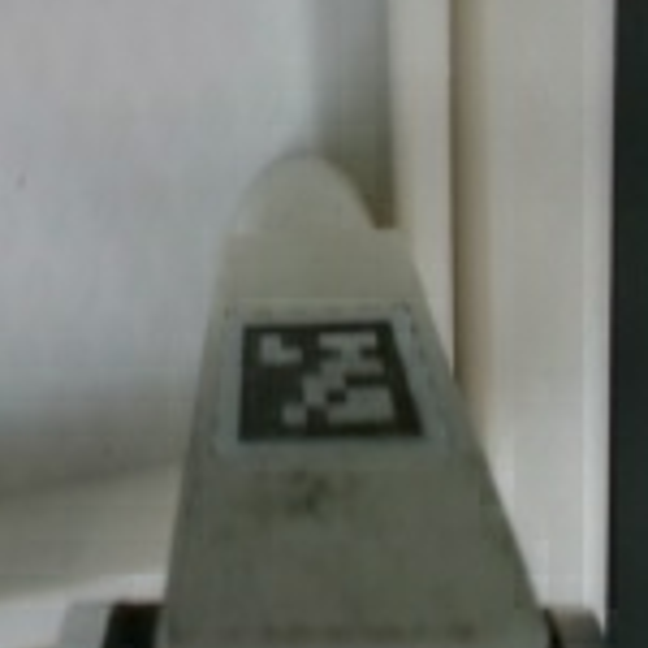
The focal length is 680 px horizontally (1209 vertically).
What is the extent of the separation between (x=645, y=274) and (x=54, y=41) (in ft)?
0.402

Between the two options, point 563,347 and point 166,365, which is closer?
point 563,347

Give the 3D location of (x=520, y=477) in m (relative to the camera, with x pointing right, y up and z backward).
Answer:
(0.035, -0.015, -0.124)

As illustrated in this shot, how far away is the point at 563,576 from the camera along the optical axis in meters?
0.129

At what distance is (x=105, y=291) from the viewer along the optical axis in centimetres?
13.7

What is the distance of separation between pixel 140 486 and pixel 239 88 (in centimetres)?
5.2

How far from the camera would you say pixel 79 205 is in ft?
0.436

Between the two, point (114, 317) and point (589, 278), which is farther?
point (114, 317)

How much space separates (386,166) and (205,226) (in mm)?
37

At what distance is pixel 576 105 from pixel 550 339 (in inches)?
0.88

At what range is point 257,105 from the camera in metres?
0.132

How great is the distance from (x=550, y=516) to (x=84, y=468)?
93mm

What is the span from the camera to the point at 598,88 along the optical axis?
0.111 metres

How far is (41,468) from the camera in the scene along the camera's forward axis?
5.61 inches

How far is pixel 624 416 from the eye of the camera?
0.504ft

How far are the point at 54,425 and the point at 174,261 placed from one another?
3.3 centimetres

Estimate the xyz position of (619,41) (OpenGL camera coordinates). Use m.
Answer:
(0.058, 0.031, -0.138)

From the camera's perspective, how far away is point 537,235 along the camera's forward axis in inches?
4.54

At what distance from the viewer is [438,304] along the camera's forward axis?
4.60 inches

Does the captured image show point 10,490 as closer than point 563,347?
No

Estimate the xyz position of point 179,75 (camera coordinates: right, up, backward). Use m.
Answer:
(-0.028, 0.027, -0.130)
